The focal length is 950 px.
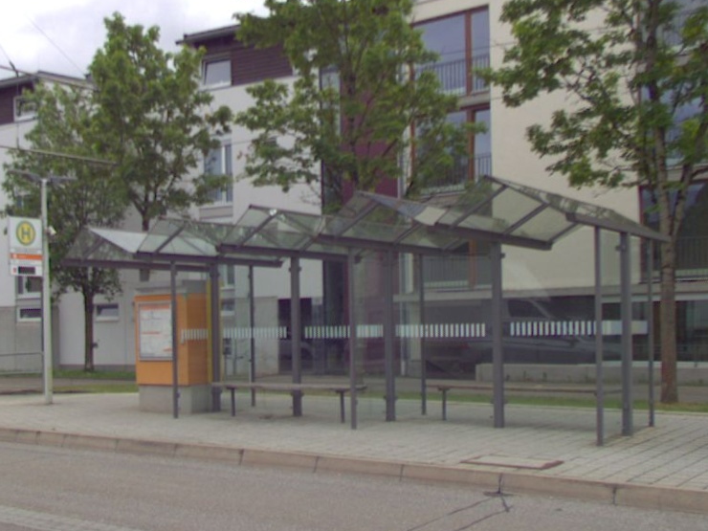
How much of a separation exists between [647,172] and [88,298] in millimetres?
17748

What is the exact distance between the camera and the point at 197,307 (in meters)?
14.3

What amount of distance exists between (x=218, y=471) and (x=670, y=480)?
4.39 metres

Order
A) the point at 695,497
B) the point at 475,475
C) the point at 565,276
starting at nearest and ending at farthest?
the point at 695,497, the point at 475,475, the point at 565,276

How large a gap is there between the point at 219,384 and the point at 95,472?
4.25m

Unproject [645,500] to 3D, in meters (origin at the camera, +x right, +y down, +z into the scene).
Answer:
(2.33, 1.87, 8.14)

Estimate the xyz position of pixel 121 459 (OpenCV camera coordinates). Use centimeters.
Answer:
(-275, 224, 1098)

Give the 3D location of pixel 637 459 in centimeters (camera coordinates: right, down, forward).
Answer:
(264, 181, 954)

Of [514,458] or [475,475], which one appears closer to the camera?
[475,475]

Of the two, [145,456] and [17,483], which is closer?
[17,483]

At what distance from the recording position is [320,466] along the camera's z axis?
977 cm

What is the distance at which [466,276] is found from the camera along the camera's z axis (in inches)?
1217

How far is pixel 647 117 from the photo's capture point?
18175 mm

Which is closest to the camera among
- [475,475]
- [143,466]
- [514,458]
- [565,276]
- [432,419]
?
[475,475]

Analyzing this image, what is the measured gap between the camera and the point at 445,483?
9003mm

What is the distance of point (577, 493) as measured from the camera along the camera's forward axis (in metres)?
8.39

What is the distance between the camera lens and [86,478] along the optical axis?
9.65m

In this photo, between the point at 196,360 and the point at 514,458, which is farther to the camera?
the point at 196,360

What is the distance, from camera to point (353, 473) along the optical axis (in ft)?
31.3

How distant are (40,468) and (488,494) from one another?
502cm

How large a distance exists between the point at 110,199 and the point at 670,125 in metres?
18.3

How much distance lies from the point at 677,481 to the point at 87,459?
6.35 meters

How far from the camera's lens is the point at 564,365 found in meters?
25.1
